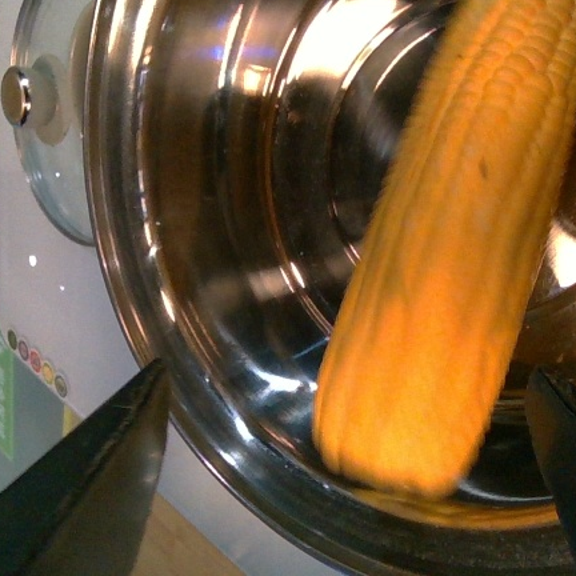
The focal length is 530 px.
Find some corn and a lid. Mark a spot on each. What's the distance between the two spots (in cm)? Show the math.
Corn: at (463, 228), depth ≈ 14.3 cm
Lid: at (51, 95), depth ≈ 40.9 cm
Difference in the image plane ≈ 26.7 cm
Depth difference = 40.9 − 14.3 = 26.6 cm
Distance = √(difference in the image plane² + depth difference²) = √(26.7² + 26.6²) = 37.7 cm
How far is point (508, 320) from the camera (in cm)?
14.7
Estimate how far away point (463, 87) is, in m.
0.149
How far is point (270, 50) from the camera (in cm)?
22.7
